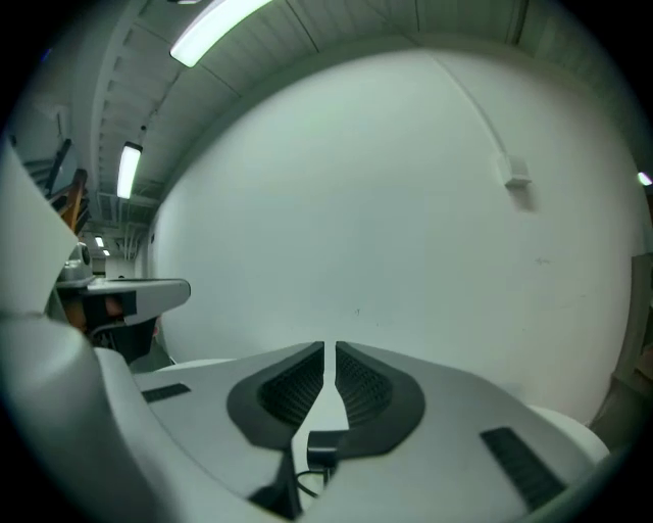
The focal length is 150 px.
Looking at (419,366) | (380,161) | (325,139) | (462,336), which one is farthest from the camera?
(325,139)

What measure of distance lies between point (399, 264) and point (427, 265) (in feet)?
0.242

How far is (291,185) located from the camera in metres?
0.535

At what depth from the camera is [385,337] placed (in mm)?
400

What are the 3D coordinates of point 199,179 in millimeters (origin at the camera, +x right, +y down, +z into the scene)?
(-975, -630, 878)

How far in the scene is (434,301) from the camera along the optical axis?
355mm

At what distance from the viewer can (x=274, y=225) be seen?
556mm

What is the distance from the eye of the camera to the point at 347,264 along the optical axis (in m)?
0.448

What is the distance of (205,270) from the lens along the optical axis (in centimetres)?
75.6

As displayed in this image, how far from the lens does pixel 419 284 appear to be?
1.220ft

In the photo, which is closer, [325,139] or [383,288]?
[383,288]

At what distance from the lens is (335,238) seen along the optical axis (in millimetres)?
464

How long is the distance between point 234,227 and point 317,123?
0.591m

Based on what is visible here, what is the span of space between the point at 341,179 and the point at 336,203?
0.282 feet

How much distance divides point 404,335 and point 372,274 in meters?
0.196

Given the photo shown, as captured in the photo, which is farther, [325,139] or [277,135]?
[277,135]

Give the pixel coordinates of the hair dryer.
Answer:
(320,450)

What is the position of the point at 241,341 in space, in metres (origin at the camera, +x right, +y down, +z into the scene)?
(-0.408, 0.372, 0.620)
